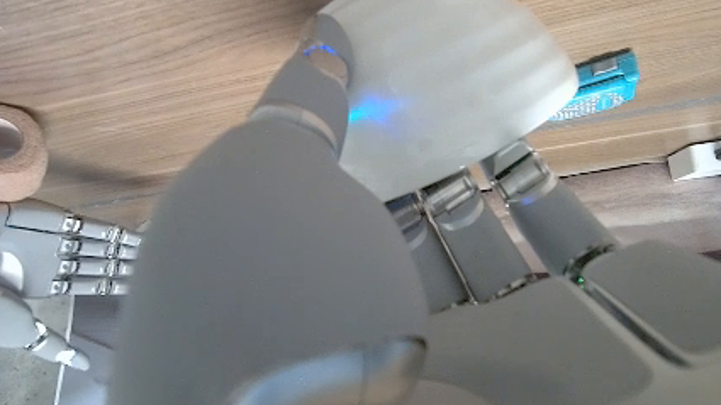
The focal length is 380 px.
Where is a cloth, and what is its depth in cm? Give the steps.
Pixel: (608, 75)
Edge pixels: (585, 63), (599, 110)
Apparent span = sqrt((599 - 585)^2 + (110 - 63)^2) = 49 px
Actual span: about 4.1 cm
Distance = focal length * actual span / apparent span = 380 * 4.1 / 49 = 31.8 cm
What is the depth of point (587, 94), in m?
0.33
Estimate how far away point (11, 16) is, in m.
0.21
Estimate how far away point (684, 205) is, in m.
0.68
